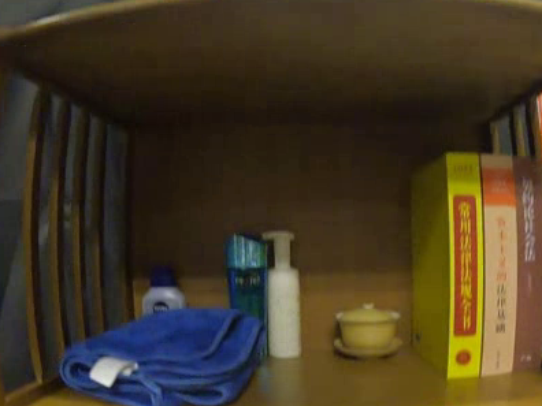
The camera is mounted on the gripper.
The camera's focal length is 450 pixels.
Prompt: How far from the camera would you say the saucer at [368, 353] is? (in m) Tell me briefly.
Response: The saucer at [368, 353] lies at roughly 0.498 metres from the camera.

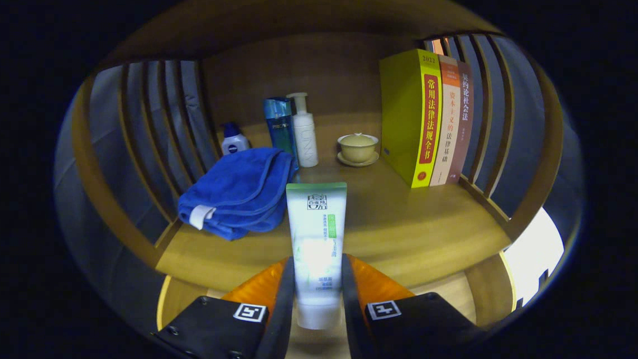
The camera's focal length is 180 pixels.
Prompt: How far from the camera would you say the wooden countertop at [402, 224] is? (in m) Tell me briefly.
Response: The wooden countertop at [402, 224] lies at roughly 0.217 metres from the camera.

